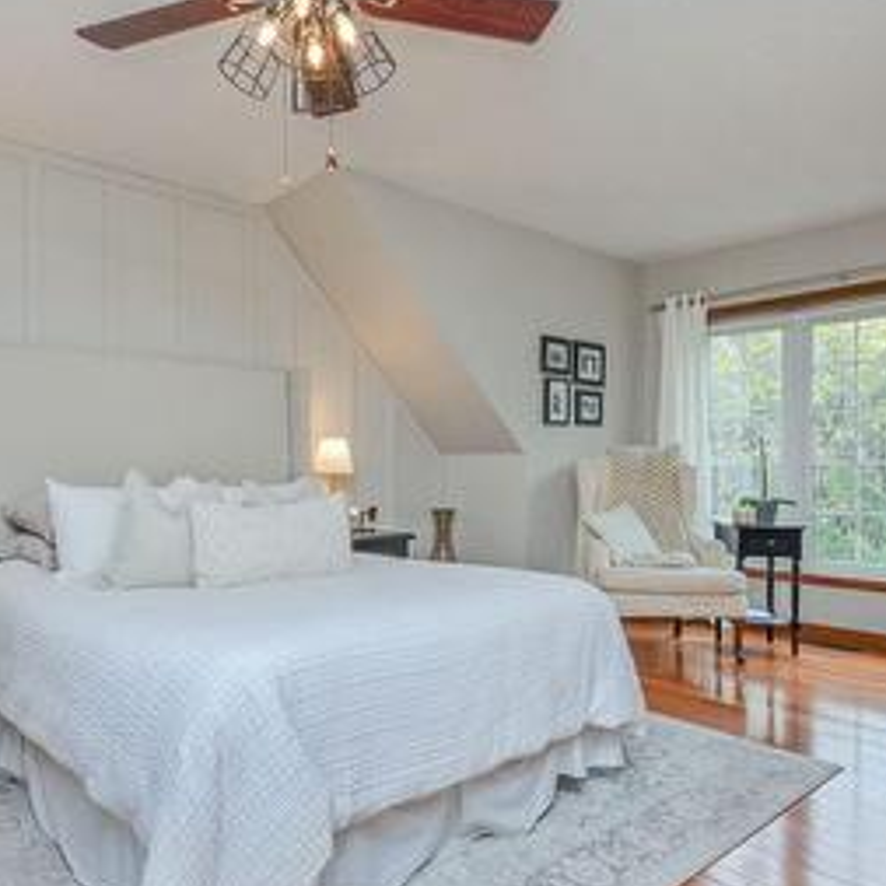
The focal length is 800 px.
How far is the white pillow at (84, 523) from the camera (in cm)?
299.8
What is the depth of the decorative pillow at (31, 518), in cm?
323.8
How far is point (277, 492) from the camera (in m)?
3.53
